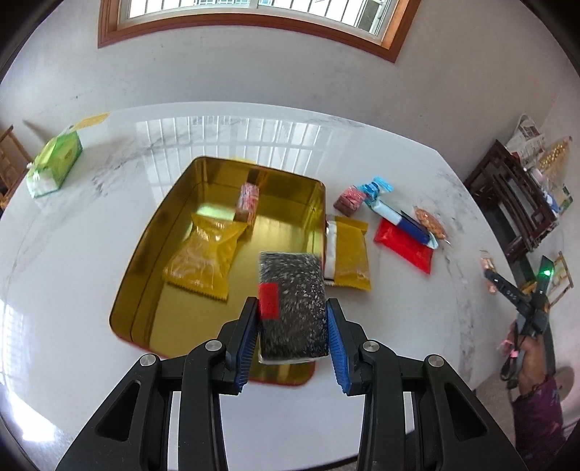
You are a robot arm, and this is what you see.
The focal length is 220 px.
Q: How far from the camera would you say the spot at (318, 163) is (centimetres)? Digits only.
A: 39.3
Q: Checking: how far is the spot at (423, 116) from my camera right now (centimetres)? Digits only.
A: 112.9
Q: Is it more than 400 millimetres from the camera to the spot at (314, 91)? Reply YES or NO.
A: YES
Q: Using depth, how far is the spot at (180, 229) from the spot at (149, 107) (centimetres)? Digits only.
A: 46.1
